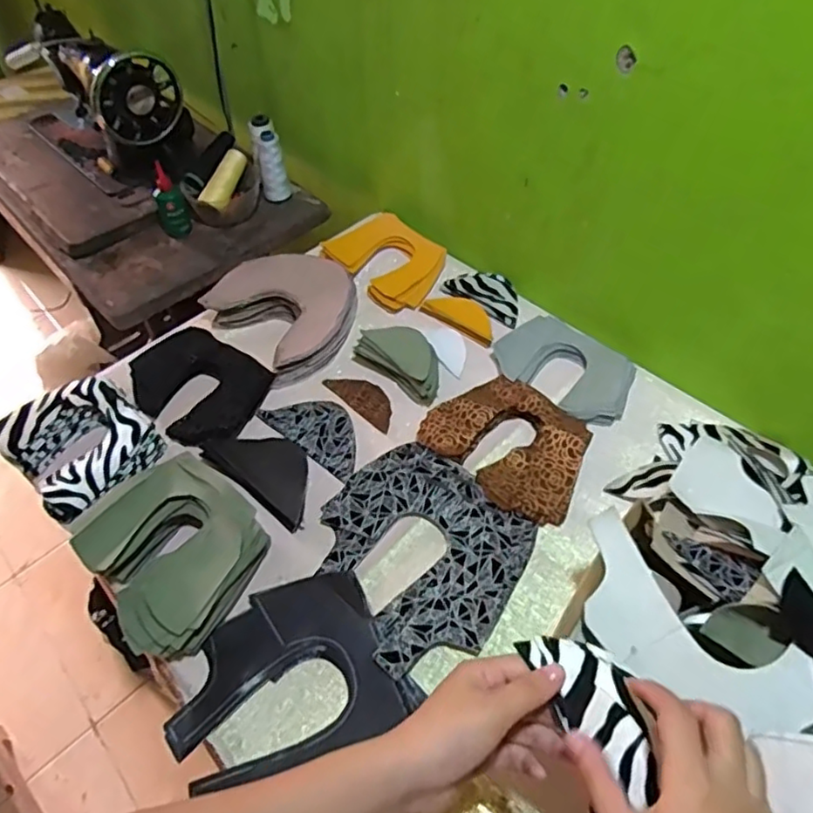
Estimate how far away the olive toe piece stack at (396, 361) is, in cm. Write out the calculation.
Edge pixels: (361, 330), (439, 384)
True size ≈ 11.6 cm
Apparent size = √((439 - 361)² + (384 - 330)²) = 95 px
Focal length ≈ 620 px
Distance from the camera = focal length · true size / apparent size = 620 · 11.6 / 95 = 75.7 cm
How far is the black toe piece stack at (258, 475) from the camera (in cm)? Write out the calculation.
Edge pixels: (202, 445), (300, 526)
True size ≈ 13.9 cm
Apparent size = √((300 - 202)² + (526 - 445)²) = 127 px
Distance from the camera = focal length · true size / apparent size = 620 · 13.9 / 127 = 67.9 cm
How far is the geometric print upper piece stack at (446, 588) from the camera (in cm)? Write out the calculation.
Edge pixels: (326, 503), (492, 634)
True size ≈ 20.7 cm
Apparent size = √((492 - 326)² + (634 - 503)²) = 211 px
Distance from the camera = focal length · true size / apparent size = 620 · 20.7 / 211 = 60.8 cm
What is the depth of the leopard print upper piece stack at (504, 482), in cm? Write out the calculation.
Edge pixels: (427, 413), (567, 512)
True size ≈ 18.8 cm
Apparent size = √((567 - 427)² + (512 - 413)²) = 171 px
Distance from the camera = focal length · true size / apparent size = 620 · 18.8 / 171 = 68.2 cm
